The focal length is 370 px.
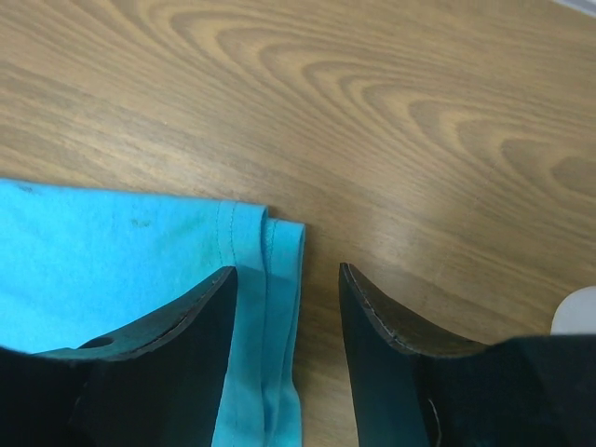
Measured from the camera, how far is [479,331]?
159mm

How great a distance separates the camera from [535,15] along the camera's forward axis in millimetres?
150

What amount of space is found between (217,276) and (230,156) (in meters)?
0.059

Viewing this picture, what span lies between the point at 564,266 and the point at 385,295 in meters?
0.101

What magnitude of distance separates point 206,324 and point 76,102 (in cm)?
13.0

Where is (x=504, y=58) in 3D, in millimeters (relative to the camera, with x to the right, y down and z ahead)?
(85, -70, 152)

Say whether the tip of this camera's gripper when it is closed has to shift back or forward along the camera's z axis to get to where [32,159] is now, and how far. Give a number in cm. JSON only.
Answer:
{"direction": "forward", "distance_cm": 2.0}

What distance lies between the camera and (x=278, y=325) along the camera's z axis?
0.511 feet

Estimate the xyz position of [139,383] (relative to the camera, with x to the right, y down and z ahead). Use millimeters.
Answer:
(-26, 26, 60)

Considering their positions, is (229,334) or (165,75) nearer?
(229,334)

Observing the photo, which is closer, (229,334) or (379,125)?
(229,334)

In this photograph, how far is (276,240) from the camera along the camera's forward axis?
154 mm

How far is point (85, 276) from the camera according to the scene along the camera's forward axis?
0.166m

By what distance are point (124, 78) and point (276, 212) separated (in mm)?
91

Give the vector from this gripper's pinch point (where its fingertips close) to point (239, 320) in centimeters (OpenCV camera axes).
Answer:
(-2.0, 2.1, 0.6)

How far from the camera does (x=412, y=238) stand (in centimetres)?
15.9

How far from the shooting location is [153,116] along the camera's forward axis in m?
0.164

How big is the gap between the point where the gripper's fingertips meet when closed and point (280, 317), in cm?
2.0

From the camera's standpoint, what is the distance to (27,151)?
0.169m

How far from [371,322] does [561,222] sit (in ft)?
0.390

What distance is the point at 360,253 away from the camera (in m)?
0.161

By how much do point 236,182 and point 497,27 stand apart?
0.128 metres

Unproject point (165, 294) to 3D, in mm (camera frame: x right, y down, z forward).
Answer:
(-60, 30, 163)

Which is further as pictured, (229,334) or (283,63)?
(283,63)

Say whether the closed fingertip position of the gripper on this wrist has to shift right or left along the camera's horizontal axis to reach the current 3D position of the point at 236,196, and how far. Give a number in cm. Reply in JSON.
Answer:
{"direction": "left", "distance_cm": 2.3}
